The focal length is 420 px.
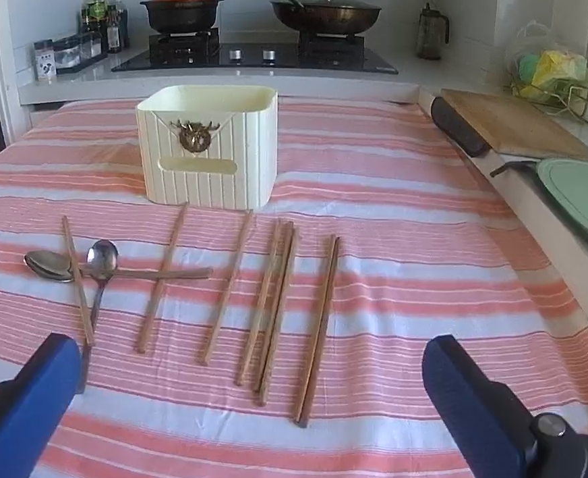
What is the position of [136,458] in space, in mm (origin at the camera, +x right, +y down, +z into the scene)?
(-99, 146, 231)

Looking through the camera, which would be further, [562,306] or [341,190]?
[341,190]

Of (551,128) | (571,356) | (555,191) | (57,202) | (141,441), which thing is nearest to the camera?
(141,441)

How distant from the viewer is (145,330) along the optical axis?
0.330 m

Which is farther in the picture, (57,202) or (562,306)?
(57,202)

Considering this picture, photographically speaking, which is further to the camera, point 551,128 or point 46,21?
point 46,21

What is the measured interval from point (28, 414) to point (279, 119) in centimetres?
75.7

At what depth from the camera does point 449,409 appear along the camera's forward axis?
0.101m

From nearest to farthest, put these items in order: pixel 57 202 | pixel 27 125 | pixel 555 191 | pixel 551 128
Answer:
pixel 555 191, pixel 57 202, pixel 551 128, pixel 27 125

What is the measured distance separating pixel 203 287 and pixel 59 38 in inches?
44.23

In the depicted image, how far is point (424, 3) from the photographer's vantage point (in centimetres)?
127.1

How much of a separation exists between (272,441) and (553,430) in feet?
0.715

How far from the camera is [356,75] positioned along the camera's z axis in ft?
3.042

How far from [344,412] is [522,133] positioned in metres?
0.549

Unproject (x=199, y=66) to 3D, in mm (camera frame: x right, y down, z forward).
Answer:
(-232, -431, 956)

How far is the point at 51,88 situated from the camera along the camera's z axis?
875 millimetres

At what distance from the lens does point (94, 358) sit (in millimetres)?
297

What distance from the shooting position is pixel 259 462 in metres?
0.241

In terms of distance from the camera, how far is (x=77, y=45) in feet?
3.216

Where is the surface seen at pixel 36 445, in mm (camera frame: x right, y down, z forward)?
(-62, 53, 79)

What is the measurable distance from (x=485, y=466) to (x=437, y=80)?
1.034 meters

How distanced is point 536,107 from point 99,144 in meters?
0.942

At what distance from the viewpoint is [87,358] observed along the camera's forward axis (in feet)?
0.971
